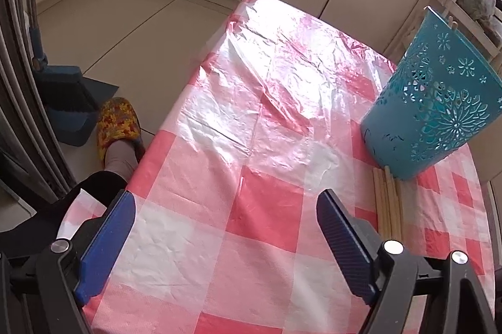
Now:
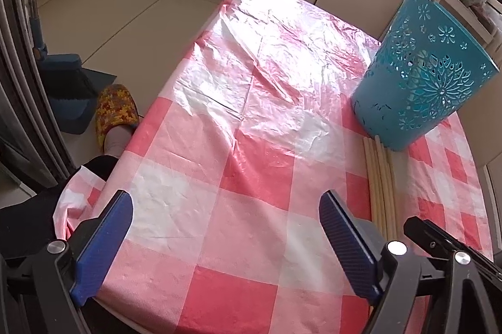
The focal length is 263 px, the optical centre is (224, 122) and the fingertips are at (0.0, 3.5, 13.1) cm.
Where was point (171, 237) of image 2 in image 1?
[175, 285]
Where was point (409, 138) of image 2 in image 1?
[419, 168]
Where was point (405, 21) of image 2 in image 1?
[423, 49]
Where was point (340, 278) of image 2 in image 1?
[345, 317]
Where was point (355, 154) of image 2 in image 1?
[365, 187]
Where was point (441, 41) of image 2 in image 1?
[460, 74]
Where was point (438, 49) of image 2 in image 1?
[456, 82]
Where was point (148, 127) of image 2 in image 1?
[150, 164]
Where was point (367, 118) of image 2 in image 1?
[378, 148]
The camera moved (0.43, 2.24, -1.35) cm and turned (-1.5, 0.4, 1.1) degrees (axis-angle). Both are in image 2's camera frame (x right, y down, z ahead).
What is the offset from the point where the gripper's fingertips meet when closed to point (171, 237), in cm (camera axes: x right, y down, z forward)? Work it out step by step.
In image 1: (175, 285)
Lens distortion: too large to triangulate
Depth by eye ~ 14.5 cm
Right of the camera ~ -3.2 cm
Down from the camera ~ 6.9 cm
From the fingertips = (right, down, depth) - fingertips = (-3.2, 6.9, 14.5) - (0.0, 3.5, 13.1) = (-3.2, 3.4, 1.4) cm
If I closed now, would that point be between the fingertips? no
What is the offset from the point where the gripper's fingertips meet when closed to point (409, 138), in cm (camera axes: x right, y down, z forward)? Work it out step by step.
In image 1: (419, 168)
Lens distortion: too large to triangulate
Depth by eye ~ 23.9 cm
Right of the camera ~ 20.6 cm
Down from the camera ~ 1.8 cm
From the fingertips = (right, down, depth) - fingertips = (20.6, 1.8, 23.9) - (0.0, 3.5, 13.1) = (20.6, -1.7, 10.8) cm
If I closed now, would that point be between the fingertips? no
